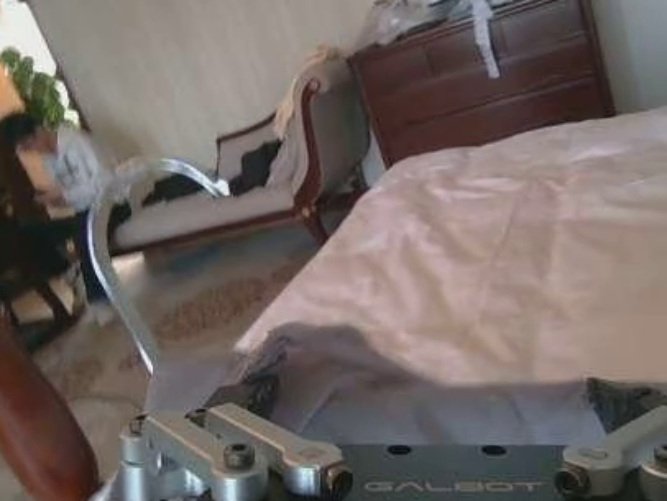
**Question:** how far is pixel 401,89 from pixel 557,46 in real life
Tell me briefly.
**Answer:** It's about 0.77m.

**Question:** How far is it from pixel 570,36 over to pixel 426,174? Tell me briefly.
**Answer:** 1.64m

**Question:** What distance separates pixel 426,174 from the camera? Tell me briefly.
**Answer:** The camera is 1.58m from pixel 426,174.

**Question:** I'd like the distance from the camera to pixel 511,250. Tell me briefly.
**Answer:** About 0.98m.

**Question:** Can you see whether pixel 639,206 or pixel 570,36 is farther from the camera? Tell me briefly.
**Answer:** Pixel 570,36 sits farther back.

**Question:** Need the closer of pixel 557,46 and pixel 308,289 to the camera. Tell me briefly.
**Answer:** Pixel 308,289 is nearer.

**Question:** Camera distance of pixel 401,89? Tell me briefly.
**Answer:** The camera is 3.16m from pixel 401,89.

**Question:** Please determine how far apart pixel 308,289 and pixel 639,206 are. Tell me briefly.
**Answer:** 0.57m

